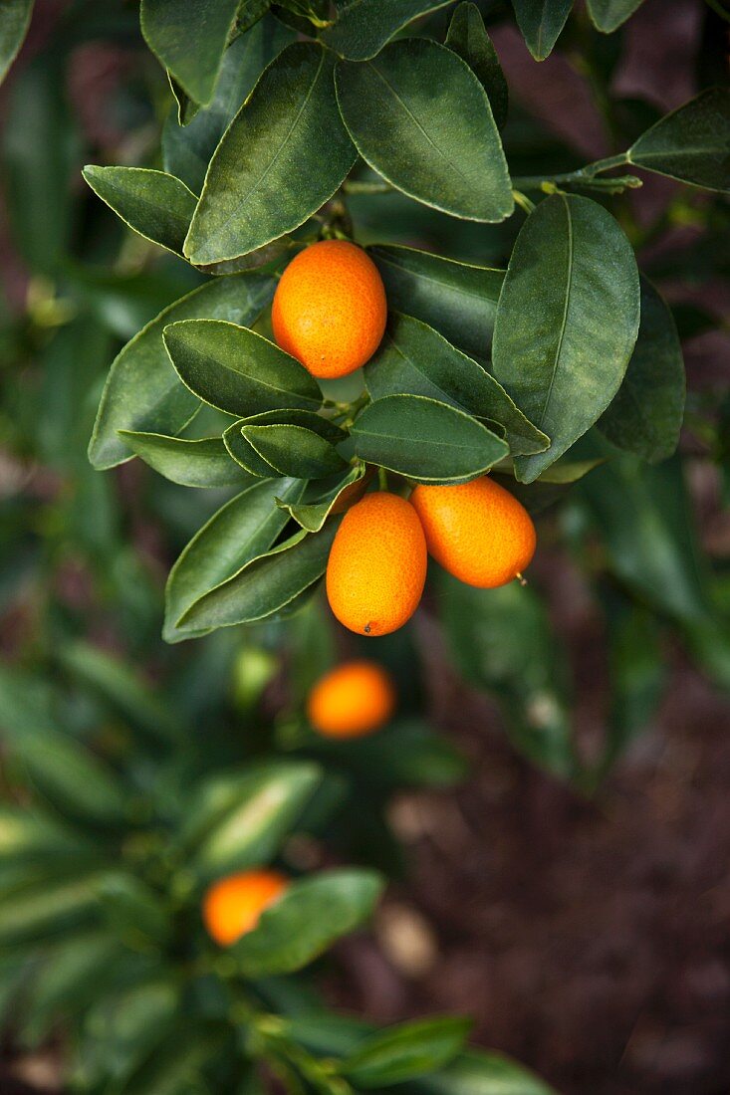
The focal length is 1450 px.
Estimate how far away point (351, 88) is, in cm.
40.5
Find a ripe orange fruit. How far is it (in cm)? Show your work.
Position in the image: (377, 565)
Opposite edges: (366, 634), (387, 492)
Apparent size = √((387 − 366)² + (634 − 492)²) = 144 px
Physical size ≈ 3.9 cm
Distance = focal length × physical size ÷ apparent size = 1450 × 3.9 ÷ 144 = 39.3 cm
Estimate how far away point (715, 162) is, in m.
0.414
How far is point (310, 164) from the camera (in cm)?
40.1
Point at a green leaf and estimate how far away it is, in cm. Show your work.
Position in the image: (565, 322)
Opposite edges: (536, 478), (580, 197)
Apparent size = √((580 − 536)² + (478 − 197)²) = 284 px
Physical size ≈ 7.9 cm
Distance = focal length × physical size ÷ apparent size = 1450 × 7.9 ÷ 284 = 40.3 cm
